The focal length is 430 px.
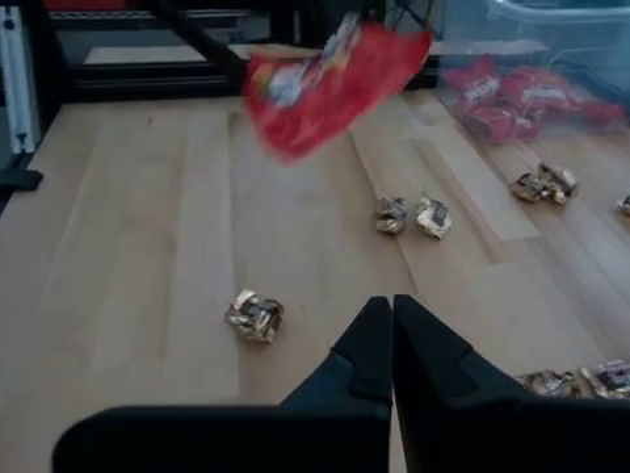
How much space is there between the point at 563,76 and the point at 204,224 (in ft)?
1.324

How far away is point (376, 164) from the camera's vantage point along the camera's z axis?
17.81 inches

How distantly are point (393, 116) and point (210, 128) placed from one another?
223 mm

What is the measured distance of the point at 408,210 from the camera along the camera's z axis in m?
0.397

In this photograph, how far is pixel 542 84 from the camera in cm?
44.5

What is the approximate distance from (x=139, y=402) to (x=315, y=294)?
135mm

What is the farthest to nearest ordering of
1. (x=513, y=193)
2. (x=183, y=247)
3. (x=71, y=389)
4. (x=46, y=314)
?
(x=513, y=193) > (x=183, y=247) > (x=46, y=314) > (x=71, y=389)

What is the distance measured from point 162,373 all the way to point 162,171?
0.746ft

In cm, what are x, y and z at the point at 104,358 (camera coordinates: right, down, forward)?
(-13.6, 7.9, 28.2)

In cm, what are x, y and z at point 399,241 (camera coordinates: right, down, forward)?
(7.4, 0.4, 36.7)

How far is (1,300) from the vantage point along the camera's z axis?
31.4 cm

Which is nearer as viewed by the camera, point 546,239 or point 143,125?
point 546,239

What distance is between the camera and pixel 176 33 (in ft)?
1.633

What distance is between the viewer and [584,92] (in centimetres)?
46.5

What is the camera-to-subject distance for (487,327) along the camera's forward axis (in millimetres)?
302

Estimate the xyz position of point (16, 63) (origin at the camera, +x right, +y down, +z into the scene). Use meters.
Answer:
(-0.310, -0.179, 0.456)

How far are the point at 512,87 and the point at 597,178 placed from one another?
13.6 centimetres

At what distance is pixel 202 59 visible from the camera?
0.610 m

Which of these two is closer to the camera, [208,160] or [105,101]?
[208,160]

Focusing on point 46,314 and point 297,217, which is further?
point 297,217

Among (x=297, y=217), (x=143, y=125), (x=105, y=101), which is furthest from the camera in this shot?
(x=105, y=101)

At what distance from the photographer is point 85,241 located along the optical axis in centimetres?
36.0

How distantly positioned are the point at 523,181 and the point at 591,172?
110mm
